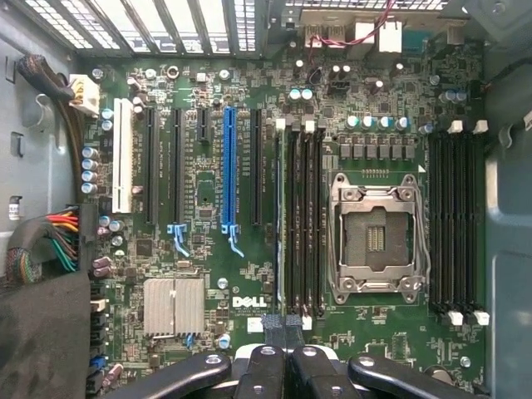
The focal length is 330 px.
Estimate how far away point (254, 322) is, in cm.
26.1
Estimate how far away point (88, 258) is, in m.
0.24
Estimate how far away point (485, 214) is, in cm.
27.0
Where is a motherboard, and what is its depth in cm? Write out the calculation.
Position in the image: (307, 140)
Edge pixels: (100, 216), (482, 216)
Apparent size = 482 − 100 = 382 px
True size ≈ 30.7 cm
Distance = focal length × true size ÷ apparent size = 330 × 30.7 ÷ 382 = 26.5 cm
